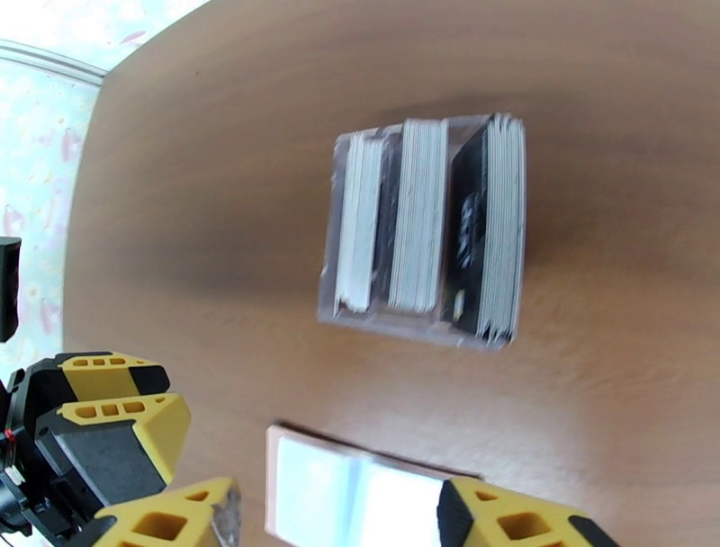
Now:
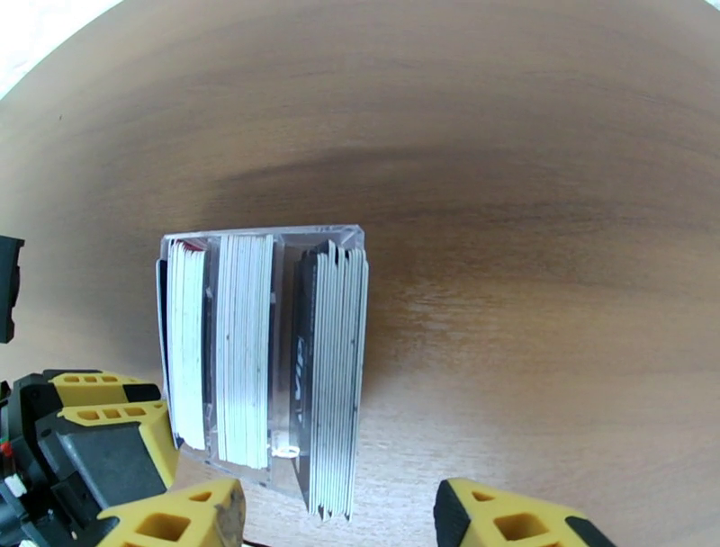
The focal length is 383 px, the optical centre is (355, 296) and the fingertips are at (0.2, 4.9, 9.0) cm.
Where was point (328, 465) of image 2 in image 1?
[498, 282]
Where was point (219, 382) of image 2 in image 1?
[397, 231]
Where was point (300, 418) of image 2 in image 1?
[465, 262]
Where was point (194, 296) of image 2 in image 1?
[372, 173]
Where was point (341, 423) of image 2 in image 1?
[509, 242]
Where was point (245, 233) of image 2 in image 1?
[424, 119]
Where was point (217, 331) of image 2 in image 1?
[399, 192]
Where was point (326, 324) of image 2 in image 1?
[496, 167]
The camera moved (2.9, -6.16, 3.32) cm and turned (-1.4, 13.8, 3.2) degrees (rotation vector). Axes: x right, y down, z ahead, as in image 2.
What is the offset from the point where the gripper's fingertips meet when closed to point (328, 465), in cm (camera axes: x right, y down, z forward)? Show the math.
Same point in image 1: (498, 282)
Lens distortion: too large to triangulate
Estimated depth ≈ 11.4 cm
Right of the camera ≈ -0.8 cm
Down from the camera ≈ 5.4 cm
Offset = (right, down, depth) - fingertips = (-0.8, 5.4, 11.4) - (0.2, 4.9, 9.0) = (-1.0, 0.5, 2.4) cm
If I closed now, would that point be between the fingertips? no
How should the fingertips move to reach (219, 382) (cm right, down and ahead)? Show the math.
Same point in image 1: (397, 231)
Lens distortion: small
Corrected for the turn = (397, 231) rotated by (1.4, -13.8, -3.2) degrees = (300, 221)
Disparity in y = 221 - 382 = -161 px
Pixels from centre = 221 - 296 = -75 px
Depth = (focal length * move down - pixels from centre * move ahead) / disparity = (383 * (-6.16) - (-75) * 3.32) / (-161) = (-2359.28 - (-249)) / (-161) = -2110.28 / (-161) = 13.1 cm
Right of the camera ≈ -5.0 cm
Down from the camera ≈ 3.2 cm
Offset = (right, down, depth) - fingertips = (-5.0, 3.2, 13.1) - (0.2, 4.9, 9.0) = (-5.2, -1.7, 4.1) cm
If I closed now, would that point be between the fingertips? no
